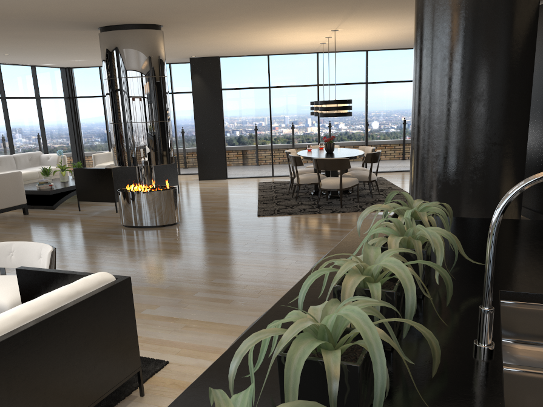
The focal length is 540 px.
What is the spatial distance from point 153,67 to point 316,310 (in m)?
6.89

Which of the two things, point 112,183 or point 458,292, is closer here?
point 458,292

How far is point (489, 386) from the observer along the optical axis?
1.06 metres

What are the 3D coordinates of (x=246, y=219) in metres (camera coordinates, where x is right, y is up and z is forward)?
(-0.38, -0.24, 8.10)

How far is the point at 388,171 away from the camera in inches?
502

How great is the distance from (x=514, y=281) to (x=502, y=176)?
2093 mm

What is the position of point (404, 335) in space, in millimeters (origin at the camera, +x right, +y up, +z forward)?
(302, -298, 1195)

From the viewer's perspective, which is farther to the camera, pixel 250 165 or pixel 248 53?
pixel 250 165

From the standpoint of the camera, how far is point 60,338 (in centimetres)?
247

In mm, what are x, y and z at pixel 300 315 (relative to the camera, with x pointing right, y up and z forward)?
(56, -218, 1032)

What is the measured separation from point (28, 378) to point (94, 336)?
1.45 ft

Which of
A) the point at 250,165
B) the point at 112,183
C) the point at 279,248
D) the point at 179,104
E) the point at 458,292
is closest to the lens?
the point at 458,292

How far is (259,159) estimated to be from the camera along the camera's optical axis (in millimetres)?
12777

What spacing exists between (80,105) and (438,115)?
11.9m

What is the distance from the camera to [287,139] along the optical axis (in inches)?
500

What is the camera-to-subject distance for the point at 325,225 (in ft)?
24.5

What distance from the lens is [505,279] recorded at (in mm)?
1701

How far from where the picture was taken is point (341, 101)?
8.68 m

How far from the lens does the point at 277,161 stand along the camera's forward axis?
12.8 metres

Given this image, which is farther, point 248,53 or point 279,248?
point 248,53

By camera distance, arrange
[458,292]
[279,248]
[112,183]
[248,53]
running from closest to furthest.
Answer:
[458,292]
[279,248]
[112,183]
[248,53]

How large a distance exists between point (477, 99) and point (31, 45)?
7.87 m

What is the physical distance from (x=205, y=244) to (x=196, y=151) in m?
6.28
